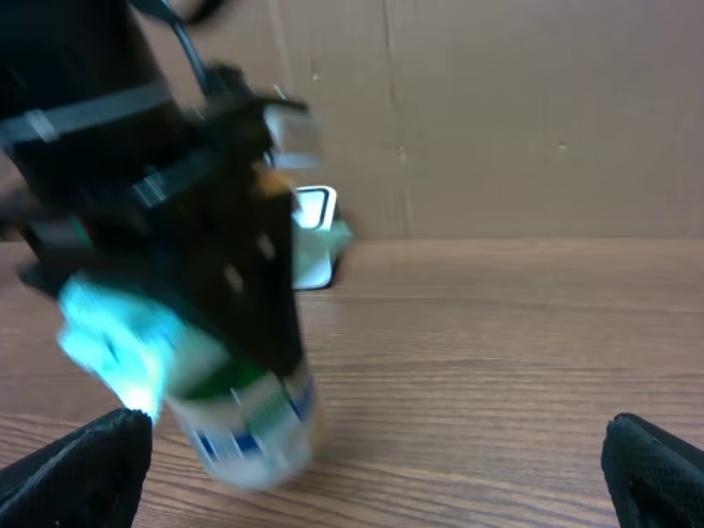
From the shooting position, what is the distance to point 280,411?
0.672 ft

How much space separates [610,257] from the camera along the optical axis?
515 millimetres

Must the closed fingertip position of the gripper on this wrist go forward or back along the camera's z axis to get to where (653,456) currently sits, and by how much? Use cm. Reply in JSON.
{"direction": "back", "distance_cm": 1.9}

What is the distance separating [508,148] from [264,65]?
32.5 cm

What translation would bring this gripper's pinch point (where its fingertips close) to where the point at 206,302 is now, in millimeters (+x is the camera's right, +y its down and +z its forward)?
(-51, -22, 58)

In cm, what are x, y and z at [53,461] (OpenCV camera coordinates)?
(-4.4, 2.9, 7.3)

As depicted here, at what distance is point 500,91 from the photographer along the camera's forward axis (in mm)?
529

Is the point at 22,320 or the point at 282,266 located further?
the point at 22,320

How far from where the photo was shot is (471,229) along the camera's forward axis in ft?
2.00

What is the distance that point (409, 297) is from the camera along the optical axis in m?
0.51

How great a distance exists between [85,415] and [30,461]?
0.40 metres

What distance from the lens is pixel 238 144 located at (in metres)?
0.16

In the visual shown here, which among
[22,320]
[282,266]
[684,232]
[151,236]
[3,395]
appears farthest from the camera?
[22,320]

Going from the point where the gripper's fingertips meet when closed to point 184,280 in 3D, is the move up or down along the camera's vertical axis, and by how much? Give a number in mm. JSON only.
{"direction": "up", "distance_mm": 29}

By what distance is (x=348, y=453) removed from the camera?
32.8cm

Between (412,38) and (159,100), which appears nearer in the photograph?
(159,100)

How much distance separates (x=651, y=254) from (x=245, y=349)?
1.651 feet

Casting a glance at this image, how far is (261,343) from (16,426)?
362 mm

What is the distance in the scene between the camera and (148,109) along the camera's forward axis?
0.15 metres

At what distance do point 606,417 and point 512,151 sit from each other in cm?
33.5

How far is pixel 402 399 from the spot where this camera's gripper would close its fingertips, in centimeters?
28.5

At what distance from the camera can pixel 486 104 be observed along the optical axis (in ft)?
1.77

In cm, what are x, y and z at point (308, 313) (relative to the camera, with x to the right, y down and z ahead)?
(-4.5, 5.2, 50.8)

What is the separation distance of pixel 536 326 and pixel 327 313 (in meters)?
0.21

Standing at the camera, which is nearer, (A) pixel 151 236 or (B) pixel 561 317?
(A) pixel 151 236

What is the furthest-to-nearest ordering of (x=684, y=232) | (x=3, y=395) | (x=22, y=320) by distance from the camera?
(x=22, y=320)
(x=684, y=232)
(x=3, y=395)

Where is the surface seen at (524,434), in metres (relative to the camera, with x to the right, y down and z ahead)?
(0.117, 0.116, 0.316)
